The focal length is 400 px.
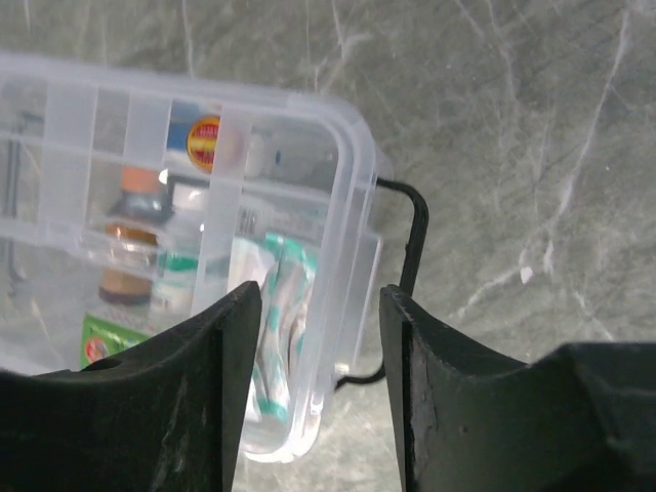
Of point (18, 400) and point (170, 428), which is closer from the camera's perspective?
point (18, 400)

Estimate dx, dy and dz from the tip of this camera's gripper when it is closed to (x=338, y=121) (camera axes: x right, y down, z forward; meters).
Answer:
(0.004, -0.067, 0.016)

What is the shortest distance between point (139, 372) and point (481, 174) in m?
0.246

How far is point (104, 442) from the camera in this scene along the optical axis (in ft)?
0.177

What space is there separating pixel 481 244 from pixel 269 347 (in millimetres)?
160

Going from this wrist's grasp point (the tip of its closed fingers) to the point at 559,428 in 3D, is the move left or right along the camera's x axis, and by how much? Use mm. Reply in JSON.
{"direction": "right", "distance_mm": 24}

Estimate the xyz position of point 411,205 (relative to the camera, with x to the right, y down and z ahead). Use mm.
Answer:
(52, -26, 278)

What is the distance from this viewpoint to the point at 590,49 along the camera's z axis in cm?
24.4

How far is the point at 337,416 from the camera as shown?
0.306 meters

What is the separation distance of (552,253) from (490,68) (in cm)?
12.7

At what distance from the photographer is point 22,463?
41 mm

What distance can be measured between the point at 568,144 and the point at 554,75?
4.4 centimetres

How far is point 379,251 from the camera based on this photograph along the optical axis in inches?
11.26

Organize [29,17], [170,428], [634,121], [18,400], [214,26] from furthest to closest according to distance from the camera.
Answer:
[29,17] → [214,26] → [634,121] → [170,428] → [18,400]

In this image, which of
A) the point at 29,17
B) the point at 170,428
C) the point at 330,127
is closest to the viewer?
the point at 170,428

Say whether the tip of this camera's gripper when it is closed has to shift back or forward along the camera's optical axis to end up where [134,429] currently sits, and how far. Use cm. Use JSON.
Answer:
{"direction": "back", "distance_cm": 9.2}

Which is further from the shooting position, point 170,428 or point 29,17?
point 29,17

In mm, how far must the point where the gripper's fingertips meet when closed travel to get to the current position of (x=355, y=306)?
148

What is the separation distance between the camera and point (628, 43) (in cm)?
23.9

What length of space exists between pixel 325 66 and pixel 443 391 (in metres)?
0.267

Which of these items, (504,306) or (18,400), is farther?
(504,306)

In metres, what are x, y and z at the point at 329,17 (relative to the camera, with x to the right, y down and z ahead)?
(-0.004, -0.157, 0.279)

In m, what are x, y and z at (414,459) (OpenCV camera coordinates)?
(0.017, 0.048, 0.088)

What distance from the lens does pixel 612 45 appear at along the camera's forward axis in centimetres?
24.1

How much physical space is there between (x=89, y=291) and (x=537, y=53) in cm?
39.1

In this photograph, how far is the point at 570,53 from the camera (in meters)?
0.247

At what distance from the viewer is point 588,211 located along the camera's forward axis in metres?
0.253
